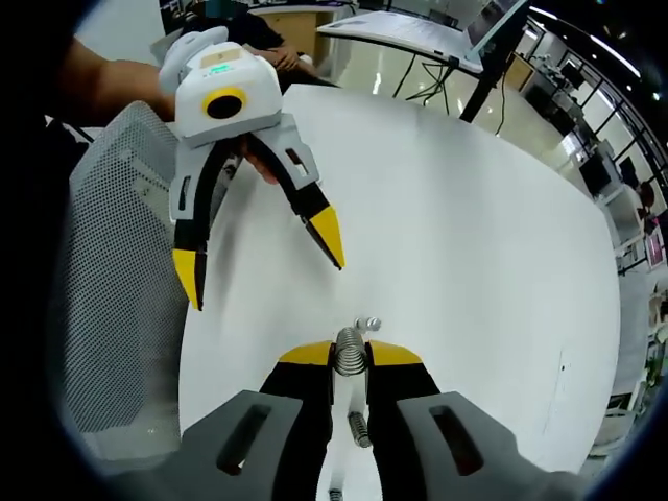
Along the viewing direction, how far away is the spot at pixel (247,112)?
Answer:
roughly 4.3 inches
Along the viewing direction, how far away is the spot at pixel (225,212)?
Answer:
roughly 9.6 inches
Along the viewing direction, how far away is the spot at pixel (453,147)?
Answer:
roughly 12.7 inches
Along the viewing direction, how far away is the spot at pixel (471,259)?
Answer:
roughly 9.7 inches
